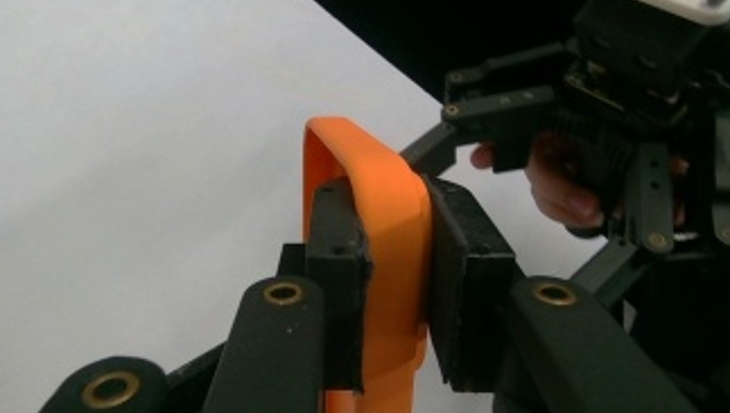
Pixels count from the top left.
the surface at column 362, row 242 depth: 8.7 centimeters
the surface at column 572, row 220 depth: 26.4 centimeters
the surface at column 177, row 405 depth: 6.3 centimeters
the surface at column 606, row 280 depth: 16.9 centimeters
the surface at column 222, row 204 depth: 30.4 centimeters
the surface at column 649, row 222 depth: 17.7 centimeters
